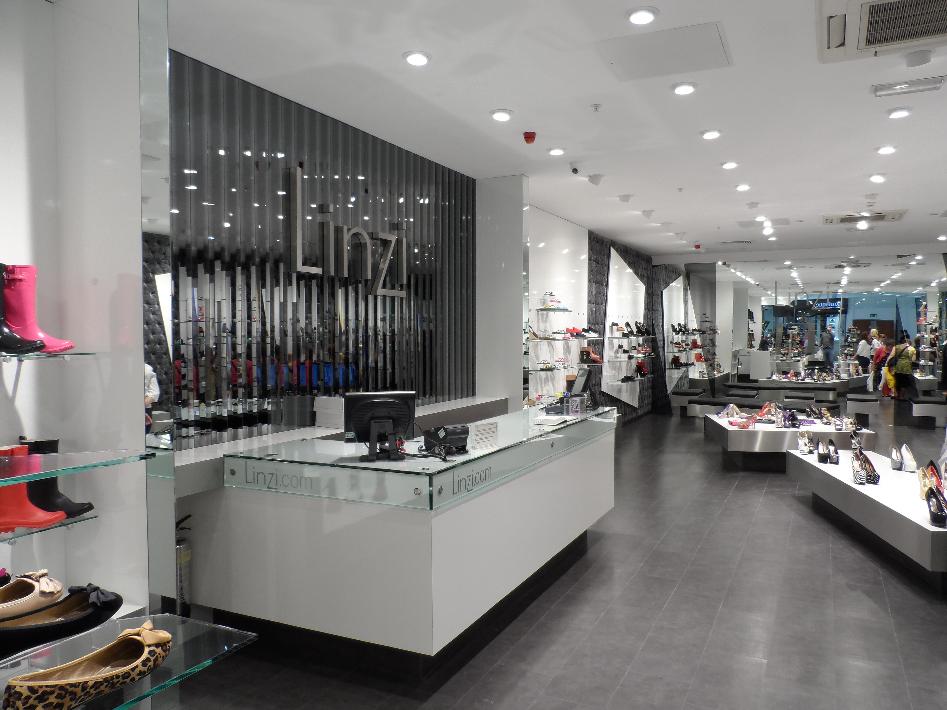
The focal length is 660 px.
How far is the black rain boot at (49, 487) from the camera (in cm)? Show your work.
Edge pixels: (24, 436), (68, 518)
Actual span ≈ 40.5 cm
Span in pixels = √((68 − 24)² + (518 − 436)²) = 93 px
Depth = focal length × actual span / span in pixels = 660 × 40.5 / 93 = 287.4 cm
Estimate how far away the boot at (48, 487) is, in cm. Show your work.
Edge pixels: (24, 436), (68, 517)
Actual span ≈ 40.4 cm
Span in pixels = √((68 − 24)² + (517 − 436)²) = 92 px
Depth = focal length × actual span / span in pixels = 660 × 40.4 / 92 = 289.8 cm
